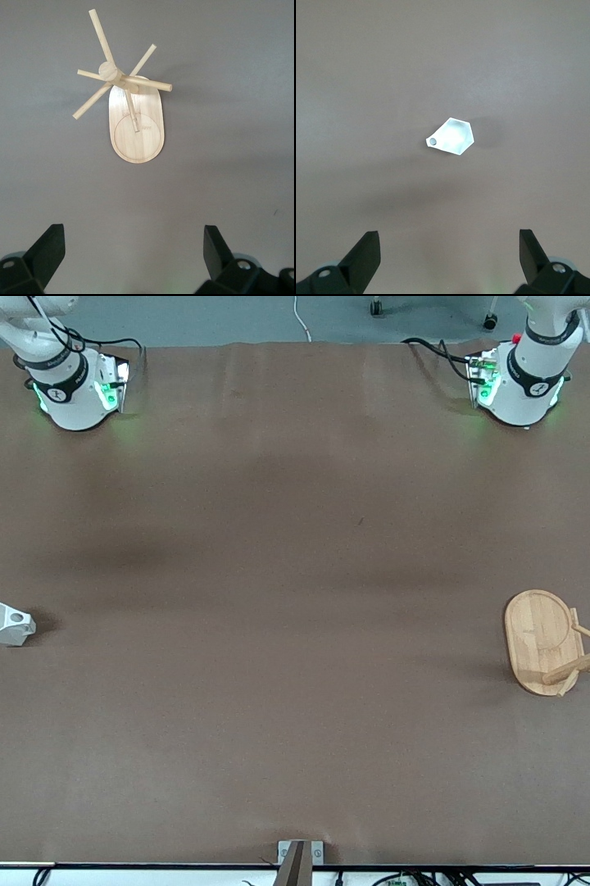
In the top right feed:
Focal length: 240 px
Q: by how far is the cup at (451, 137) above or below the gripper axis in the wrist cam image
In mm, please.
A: up by 36 mm
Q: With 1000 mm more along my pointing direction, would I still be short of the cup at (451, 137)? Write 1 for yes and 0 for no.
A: 0
